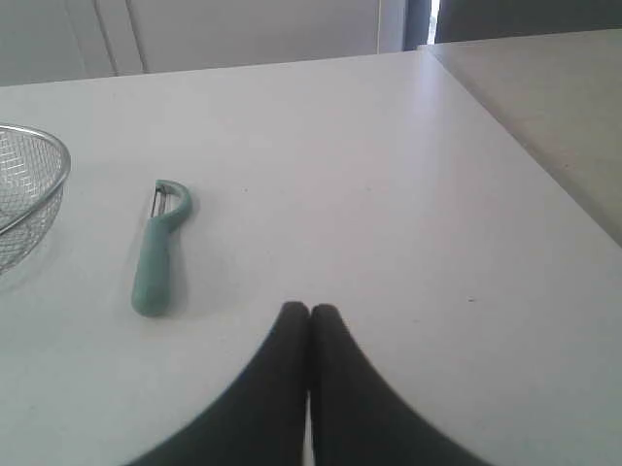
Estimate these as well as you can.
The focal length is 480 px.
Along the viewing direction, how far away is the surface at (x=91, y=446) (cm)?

25.6

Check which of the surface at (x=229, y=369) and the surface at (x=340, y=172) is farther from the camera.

surface at (x=340, y=172)

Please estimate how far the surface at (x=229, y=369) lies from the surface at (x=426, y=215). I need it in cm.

19.9

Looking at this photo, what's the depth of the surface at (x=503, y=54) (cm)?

66.6

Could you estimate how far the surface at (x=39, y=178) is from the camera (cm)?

42.9

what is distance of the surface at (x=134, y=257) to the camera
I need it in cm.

37.7

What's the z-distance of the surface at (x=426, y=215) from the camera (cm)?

39.2

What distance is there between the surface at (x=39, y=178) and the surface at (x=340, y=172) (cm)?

27.0

